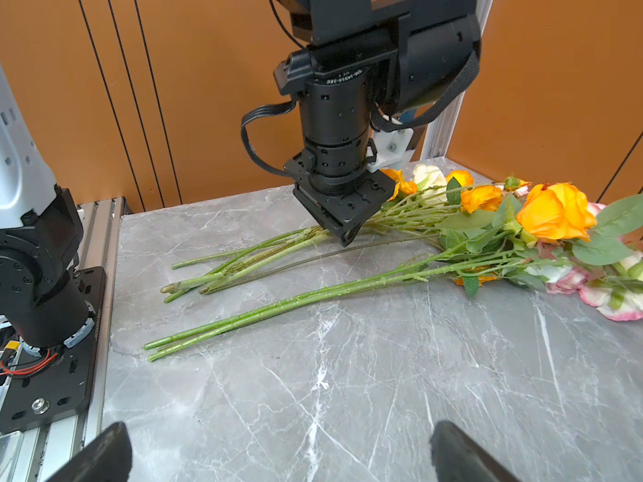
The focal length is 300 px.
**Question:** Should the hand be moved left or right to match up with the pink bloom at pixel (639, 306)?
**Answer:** Pretty sure it's right.

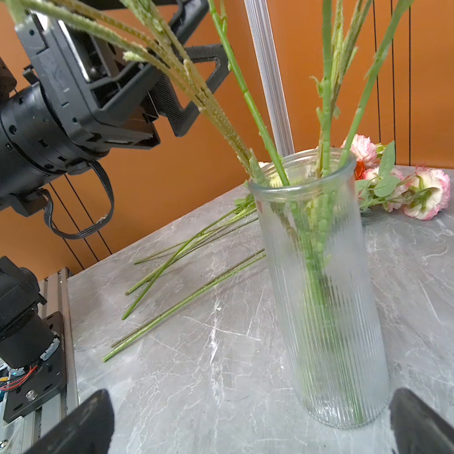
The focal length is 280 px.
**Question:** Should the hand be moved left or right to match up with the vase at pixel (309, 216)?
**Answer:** Pretty sure it's right.

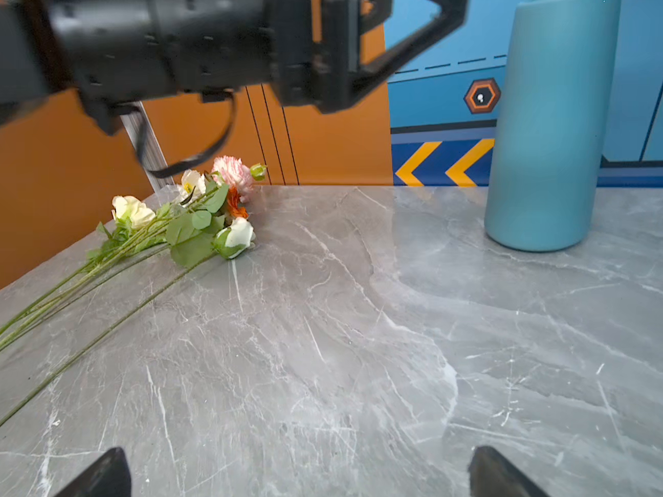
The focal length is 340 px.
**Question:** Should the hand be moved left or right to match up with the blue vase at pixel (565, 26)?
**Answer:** Pretty sure it's right.

